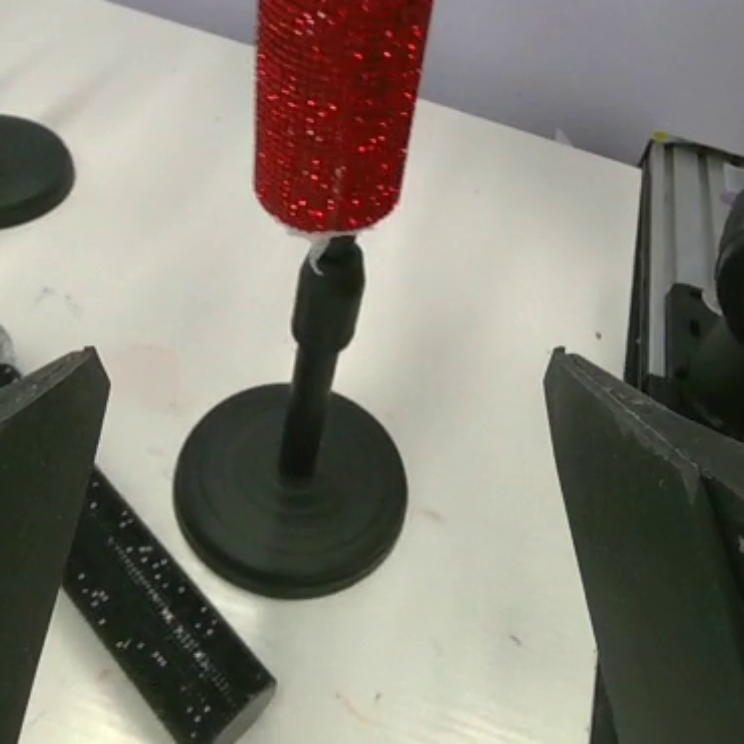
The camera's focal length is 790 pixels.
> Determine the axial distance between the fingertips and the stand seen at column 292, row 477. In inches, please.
3.1 inches.
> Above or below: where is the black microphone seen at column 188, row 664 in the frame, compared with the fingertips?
Below.
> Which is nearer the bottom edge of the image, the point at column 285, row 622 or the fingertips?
The point at column 285, row 622.
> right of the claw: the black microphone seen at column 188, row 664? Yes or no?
No.
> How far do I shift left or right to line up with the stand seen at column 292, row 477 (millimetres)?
Left by 23 millimetres.
